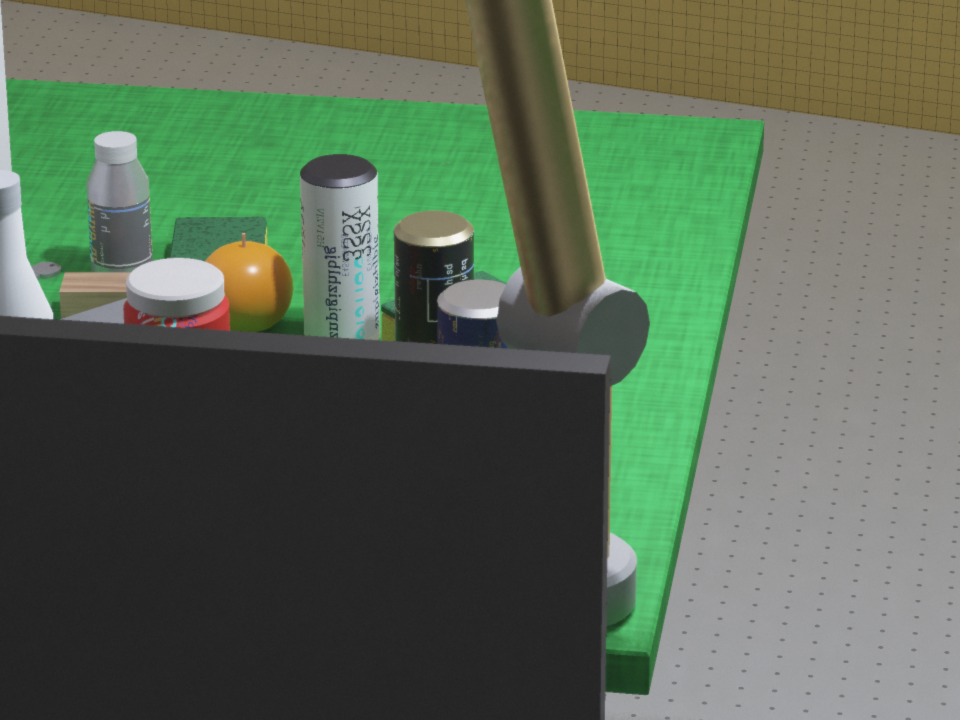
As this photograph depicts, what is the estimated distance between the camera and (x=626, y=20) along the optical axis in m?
5.34

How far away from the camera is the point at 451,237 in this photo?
2.29 metres

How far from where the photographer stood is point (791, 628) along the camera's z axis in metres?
3.92

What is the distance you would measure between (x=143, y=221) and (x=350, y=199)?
0.700 ft

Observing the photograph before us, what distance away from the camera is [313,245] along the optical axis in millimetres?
2403

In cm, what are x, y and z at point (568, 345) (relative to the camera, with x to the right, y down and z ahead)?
(5.1, -0.8, 200.6)

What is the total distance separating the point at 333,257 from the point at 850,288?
240.7cm

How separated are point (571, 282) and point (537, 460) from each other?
0.37 metres

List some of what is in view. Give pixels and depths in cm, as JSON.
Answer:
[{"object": "bottle", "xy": [118, 206], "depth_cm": 251.2}]

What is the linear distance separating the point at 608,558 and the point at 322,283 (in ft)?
1.30

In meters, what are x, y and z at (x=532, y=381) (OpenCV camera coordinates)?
(0.024, 0.010, 1.624)

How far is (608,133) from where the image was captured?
2.80 metres

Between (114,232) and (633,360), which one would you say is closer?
(633,360)

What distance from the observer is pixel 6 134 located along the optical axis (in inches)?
95.70

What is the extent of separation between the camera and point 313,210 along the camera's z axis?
239.1cm

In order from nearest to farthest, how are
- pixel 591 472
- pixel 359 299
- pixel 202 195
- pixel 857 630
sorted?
1. pixel 591 472
2. pixel 359 299
3. pixel 202 195
4. pixel 857 630

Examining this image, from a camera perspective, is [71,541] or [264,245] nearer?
[71,541]

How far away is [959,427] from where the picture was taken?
171.60 inches
